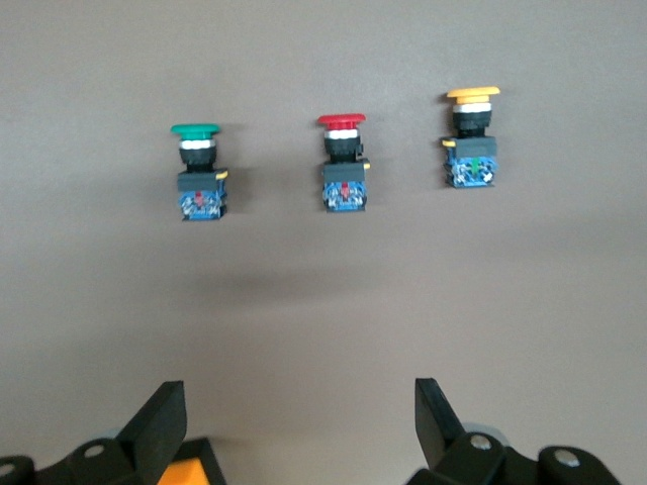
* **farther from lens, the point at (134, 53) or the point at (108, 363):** The point at (108, 363).
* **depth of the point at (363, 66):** 317mm.
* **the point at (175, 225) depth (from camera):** 356mm.
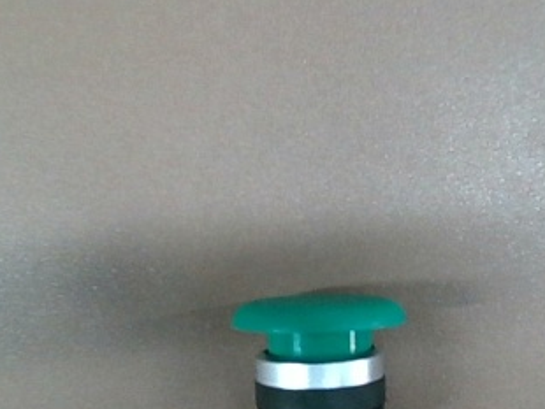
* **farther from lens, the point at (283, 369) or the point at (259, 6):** The point at (259, 6).
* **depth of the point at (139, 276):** 178mm.
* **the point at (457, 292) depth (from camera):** 163mm.
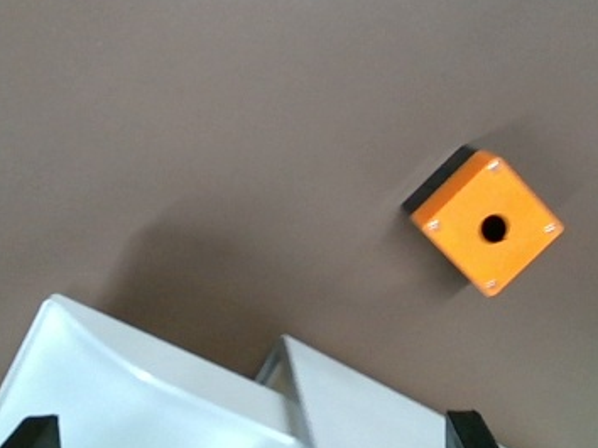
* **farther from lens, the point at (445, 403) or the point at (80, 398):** The point at (445, 403).
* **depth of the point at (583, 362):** 576mm.
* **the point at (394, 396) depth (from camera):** 548mm.
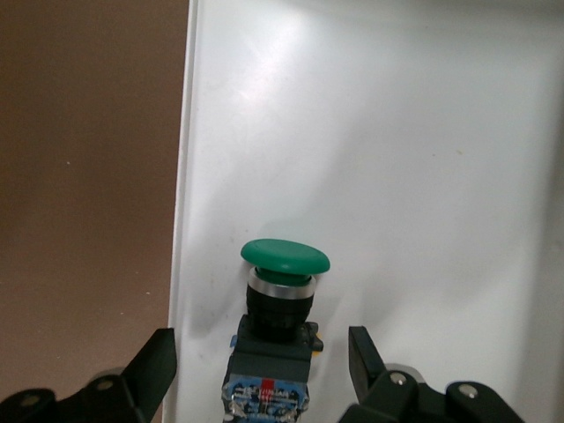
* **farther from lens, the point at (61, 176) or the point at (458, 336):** The point at (61, 176).
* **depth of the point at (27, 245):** 250mm.
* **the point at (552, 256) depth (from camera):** 171mm.
